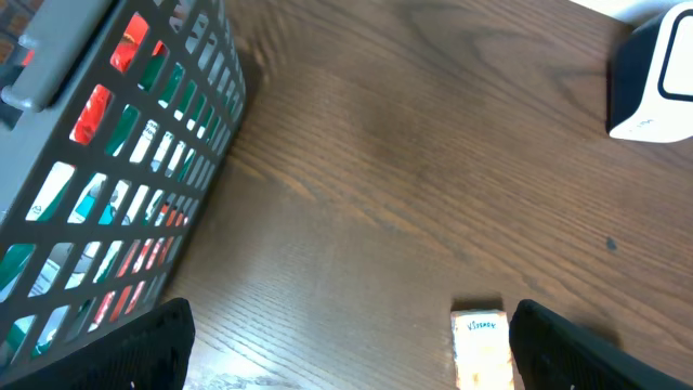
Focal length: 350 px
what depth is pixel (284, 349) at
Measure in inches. 14.4 inches
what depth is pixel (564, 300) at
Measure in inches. 15.1 inches
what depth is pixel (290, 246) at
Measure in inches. 14.9 inches
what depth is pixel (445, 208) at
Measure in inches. 15.5 inches
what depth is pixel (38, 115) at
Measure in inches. 5.1 inches
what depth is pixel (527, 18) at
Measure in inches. 16.9 inches
